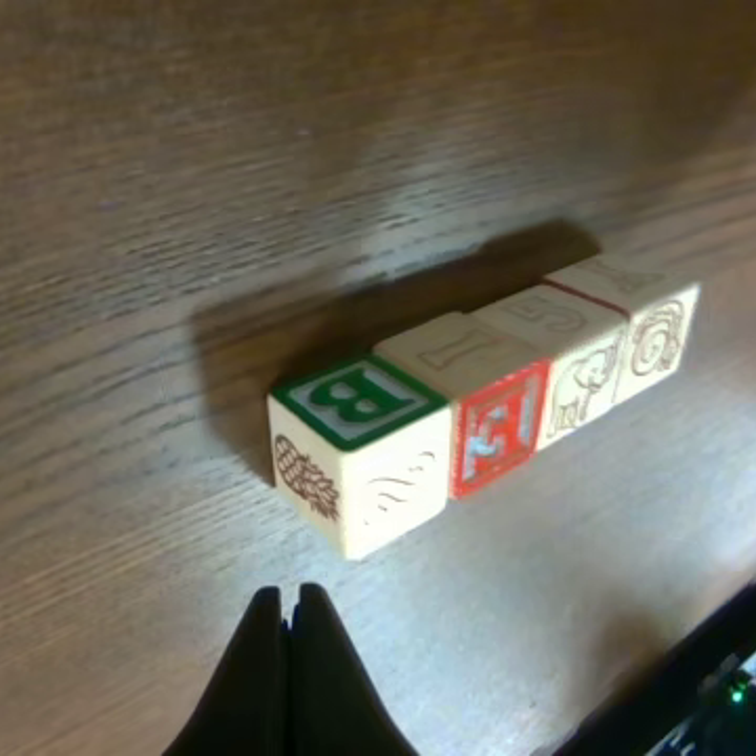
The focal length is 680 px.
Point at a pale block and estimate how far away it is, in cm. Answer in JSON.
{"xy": [553, 318], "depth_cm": 17.3}
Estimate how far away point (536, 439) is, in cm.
16.9
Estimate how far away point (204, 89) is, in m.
0.119
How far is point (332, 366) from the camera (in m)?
0.160
